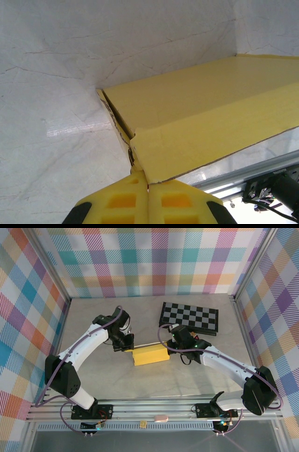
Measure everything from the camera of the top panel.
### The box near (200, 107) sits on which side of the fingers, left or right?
I'd say right.

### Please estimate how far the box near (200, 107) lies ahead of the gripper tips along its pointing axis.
5.1 cm along the approach axis.

